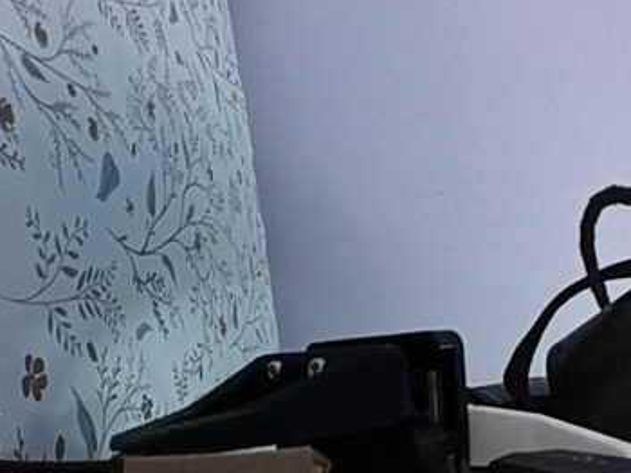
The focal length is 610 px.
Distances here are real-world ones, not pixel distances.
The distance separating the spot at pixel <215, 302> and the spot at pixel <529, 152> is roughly 50.3 centimeters.
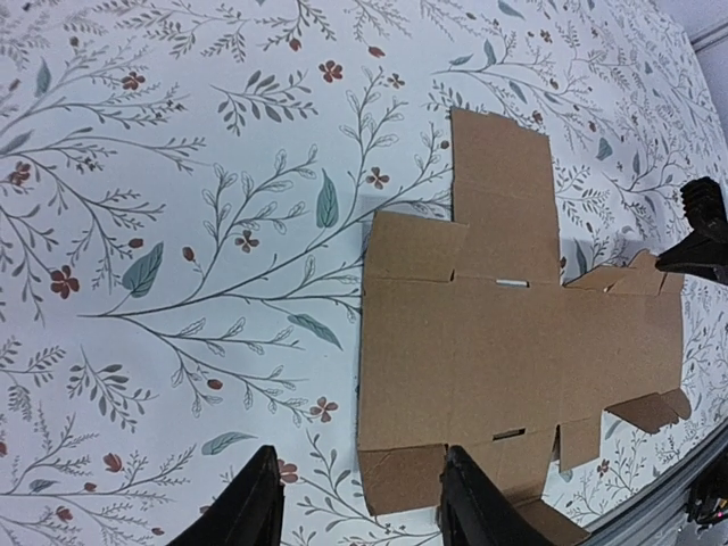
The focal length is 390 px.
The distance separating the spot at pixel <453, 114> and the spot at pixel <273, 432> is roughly 23.8 centimeters.
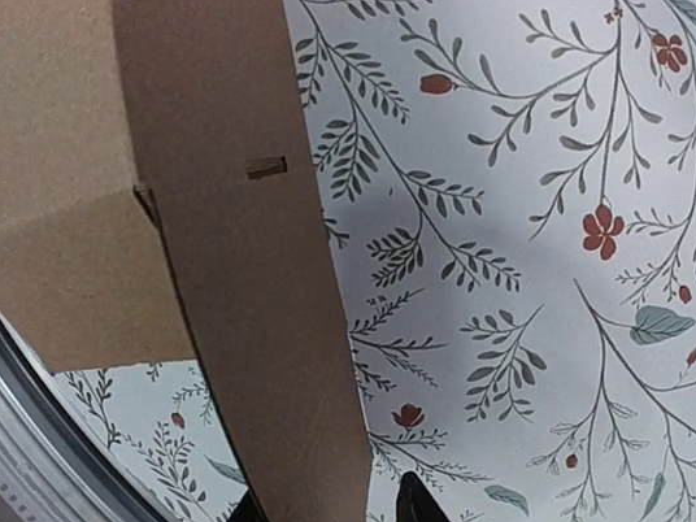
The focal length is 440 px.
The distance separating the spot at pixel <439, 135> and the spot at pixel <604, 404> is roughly 13.0 centimeters.
